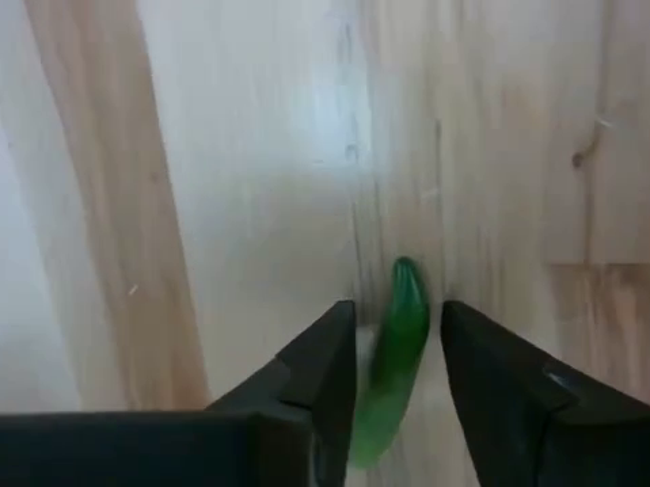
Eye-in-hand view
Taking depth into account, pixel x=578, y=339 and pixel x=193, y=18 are 11.4 cm apart.
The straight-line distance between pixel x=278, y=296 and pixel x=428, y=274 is 3.8 cm.
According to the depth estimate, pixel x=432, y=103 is 9.2 cm from the camera.
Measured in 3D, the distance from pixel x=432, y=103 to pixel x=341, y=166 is 2.4 cm.
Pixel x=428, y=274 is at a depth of 10.3 cm.
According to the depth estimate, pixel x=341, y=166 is 10.0 cm from the camera.
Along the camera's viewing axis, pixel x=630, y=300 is 9.4 cm out.
